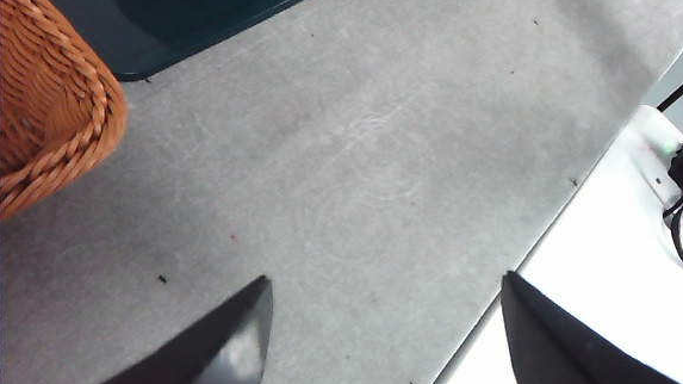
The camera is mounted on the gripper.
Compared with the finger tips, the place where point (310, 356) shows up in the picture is lower.
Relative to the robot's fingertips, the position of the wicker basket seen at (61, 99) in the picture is higher.
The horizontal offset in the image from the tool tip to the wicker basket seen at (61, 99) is 16.2 cm left.
